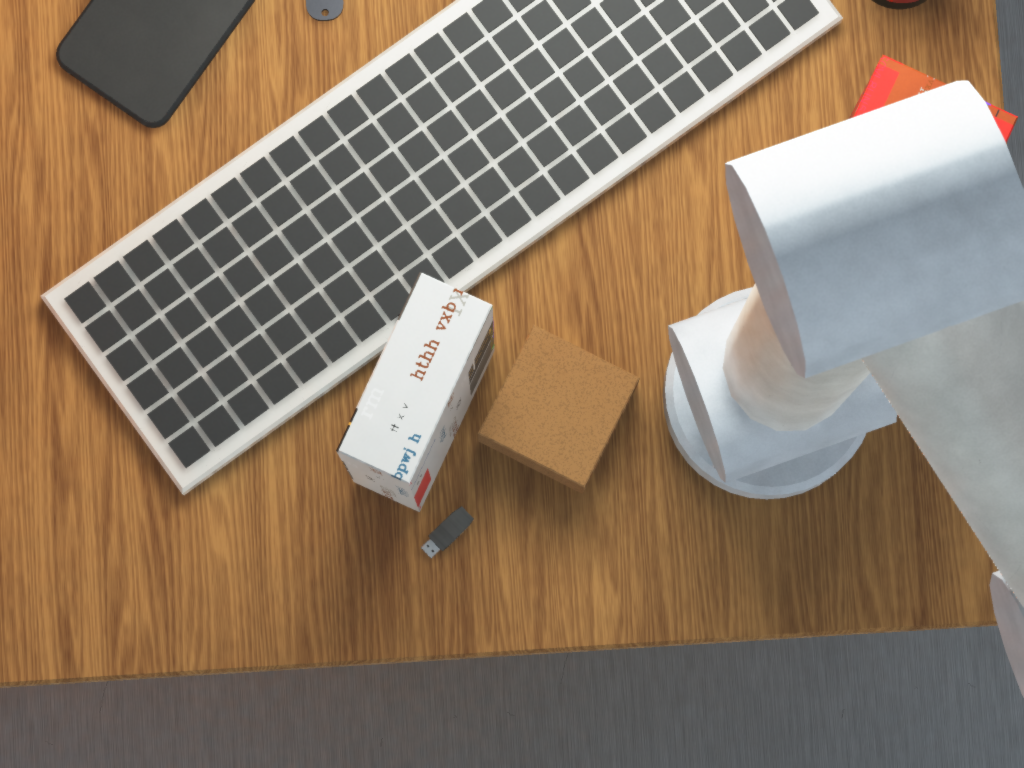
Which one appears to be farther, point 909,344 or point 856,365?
point 856,365

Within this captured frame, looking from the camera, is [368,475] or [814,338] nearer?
[814,338]

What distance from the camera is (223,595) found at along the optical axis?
1712mm

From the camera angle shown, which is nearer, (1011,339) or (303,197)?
(1011,339)

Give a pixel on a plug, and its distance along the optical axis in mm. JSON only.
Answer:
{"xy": [447, 532], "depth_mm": 1711}

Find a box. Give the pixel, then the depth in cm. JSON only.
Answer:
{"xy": [558, 409], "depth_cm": 168.0}

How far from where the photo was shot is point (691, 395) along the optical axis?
163.1 cm

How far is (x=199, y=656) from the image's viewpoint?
5.606 ft

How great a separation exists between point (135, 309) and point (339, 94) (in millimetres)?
158

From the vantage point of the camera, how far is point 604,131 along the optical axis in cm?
172.7

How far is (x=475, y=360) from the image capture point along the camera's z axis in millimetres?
1610

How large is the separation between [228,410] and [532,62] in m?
0.246

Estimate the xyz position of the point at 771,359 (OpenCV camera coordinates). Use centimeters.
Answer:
(11.1, -1.1, 139.2)

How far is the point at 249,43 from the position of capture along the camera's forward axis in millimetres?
1746

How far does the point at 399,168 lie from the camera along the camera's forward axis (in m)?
1.721

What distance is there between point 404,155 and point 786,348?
559 millimetres

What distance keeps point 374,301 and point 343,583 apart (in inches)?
5.91

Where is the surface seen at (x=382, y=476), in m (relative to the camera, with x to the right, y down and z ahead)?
(-0.063, 0.045, 1.573)

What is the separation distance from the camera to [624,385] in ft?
5.517
